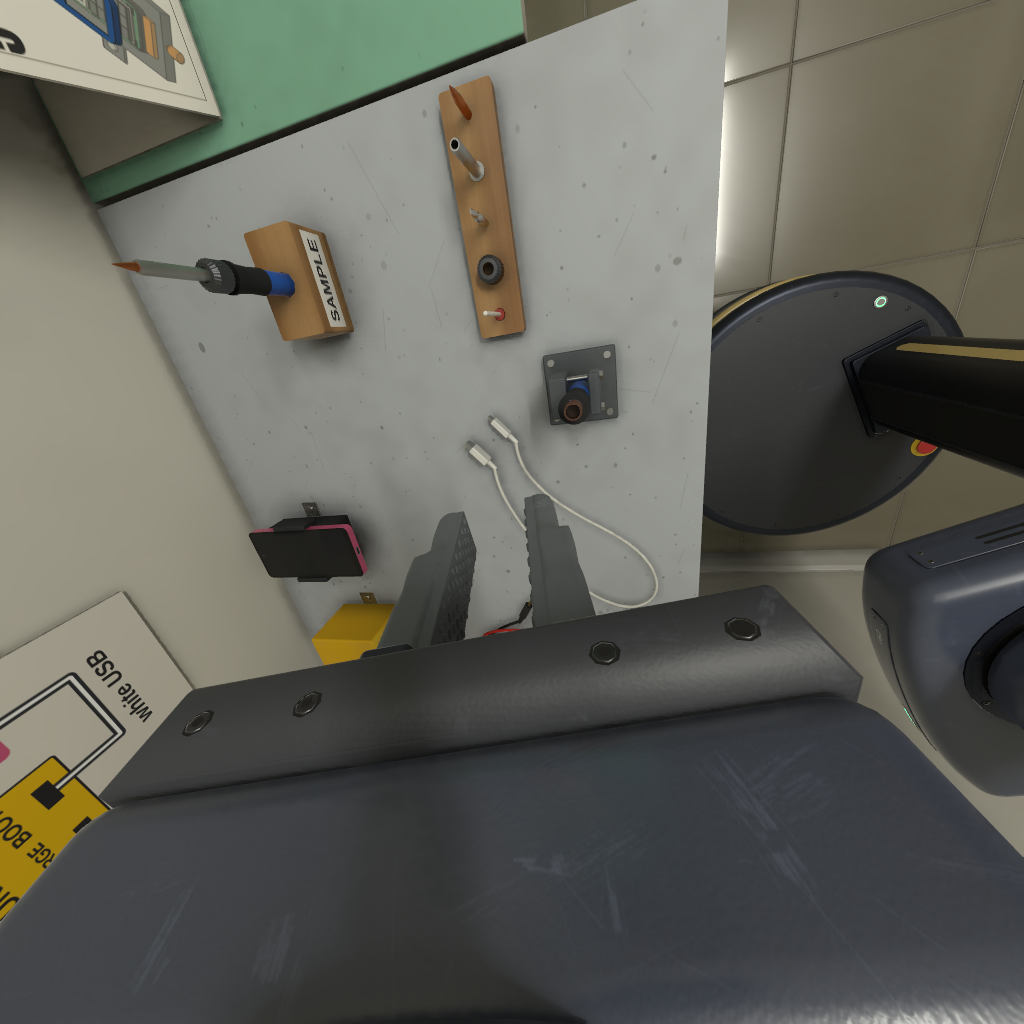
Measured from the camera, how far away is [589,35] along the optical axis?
27.7cm

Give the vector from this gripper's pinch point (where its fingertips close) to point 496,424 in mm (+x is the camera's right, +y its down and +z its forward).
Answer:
(-12, -100, 253)

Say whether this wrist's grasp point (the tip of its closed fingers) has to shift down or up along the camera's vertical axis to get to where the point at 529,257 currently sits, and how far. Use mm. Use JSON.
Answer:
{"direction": "up", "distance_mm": 239}

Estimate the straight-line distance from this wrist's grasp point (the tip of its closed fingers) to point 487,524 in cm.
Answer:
32.7

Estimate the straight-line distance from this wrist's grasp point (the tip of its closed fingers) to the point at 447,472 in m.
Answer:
0.318

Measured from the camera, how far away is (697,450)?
38.9 centimetres

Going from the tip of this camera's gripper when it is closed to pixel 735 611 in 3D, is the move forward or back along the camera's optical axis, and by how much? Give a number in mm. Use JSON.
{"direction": "back", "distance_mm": 96}

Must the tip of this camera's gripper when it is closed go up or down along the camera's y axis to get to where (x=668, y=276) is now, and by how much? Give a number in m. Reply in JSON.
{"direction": "up", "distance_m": 0.212}

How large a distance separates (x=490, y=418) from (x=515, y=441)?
3.7cm

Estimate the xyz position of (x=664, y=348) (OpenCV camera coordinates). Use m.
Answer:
(0.144, -0.154, 0.355)

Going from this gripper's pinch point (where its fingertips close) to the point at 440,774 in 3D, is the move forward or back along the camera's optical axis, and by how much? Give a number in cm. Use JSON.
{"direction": "back", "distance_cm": 10.8}

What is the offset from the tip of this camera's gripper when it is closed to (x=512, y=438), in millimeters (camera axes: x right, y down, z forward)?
(6, -86, 260)

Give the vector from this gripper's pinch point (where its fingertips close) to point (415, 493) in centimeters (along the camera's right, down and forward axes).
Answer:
(-11.9, -2.9, 32.8)

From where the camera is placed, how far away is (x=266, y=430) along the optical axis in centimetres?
48.9

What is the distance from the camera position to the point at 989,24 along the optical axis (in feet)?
2.323

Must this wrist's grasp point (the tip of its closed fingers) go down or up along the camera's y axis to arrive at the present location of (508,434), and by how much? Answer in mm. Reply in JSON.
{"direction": "up", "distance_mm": 90}

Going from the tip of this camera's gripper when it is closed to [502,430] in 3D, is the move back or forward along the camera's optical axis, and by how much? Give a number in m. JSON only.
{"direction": "forward", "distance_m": 0.254}

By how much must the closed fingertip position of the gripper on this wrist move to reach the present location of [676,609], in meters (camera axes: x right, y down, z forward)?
(0.033, 0.011, -0.093)
